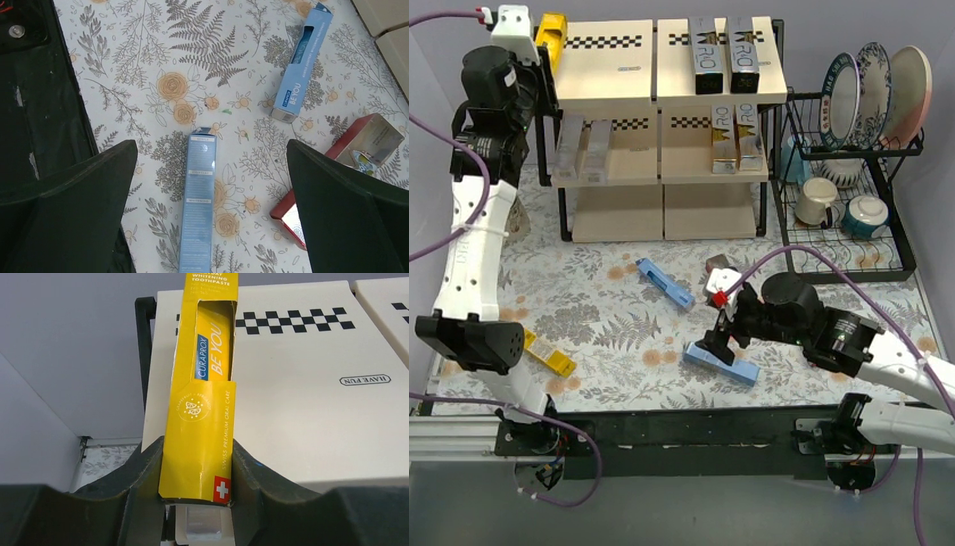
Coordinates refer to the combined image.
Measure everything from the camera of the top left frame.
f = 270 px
What direction, left or right, puts the gripper in line with the light blue carton at pixel (197, 208)?
A: left
B: right
Answer: A
depth from camera for the light blue carton at pixel (197, 208)
A: 29 centimeters
B: 19 centimeters
Answer: A
